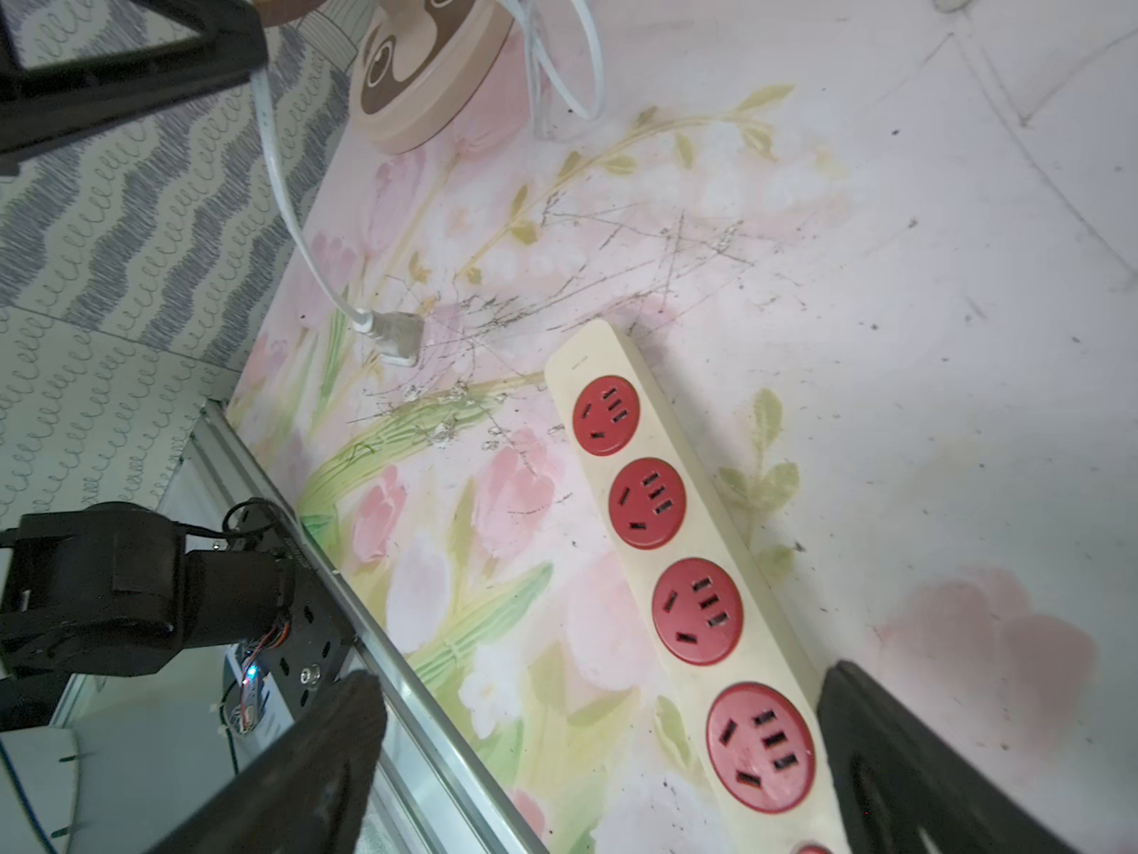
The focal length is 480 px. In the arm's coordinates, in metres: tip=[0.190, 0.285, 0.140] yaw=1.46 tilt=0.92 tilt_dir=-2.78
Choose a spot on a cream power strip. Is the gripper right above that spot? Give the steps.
Cream power strip: pixel (747, 683)
Going straight down, the gripper lands at: (737, 646)
Error right in the picture ≈ 0.002 m
Error up in the picture ≈ -0.011 m
Picture right, in the arm's axes = (cos(yaw), sin(yaw)) = (cos(1.46), sin(1.46)) = (0.111, 0.994)
Picture up, in the arm's axes = (-sin(yaw), cos(yaw)) = (-0.994, 0.111)
Move = error right · picture right + error up · picture up = 0.002 · (0.111, 0.994) + (-0.011) · (-0.994, 0.111) = (0.011, 0.001) m
Goal = tip + move = (0.190, 0.285) + (0.011, 0.001) = (0.201, 0.286) m
Length of the move = √(0.011² + 0.001²) = 0.011 m
Lined up (within 0.02 m)? 0.011 < 0.02, so yes
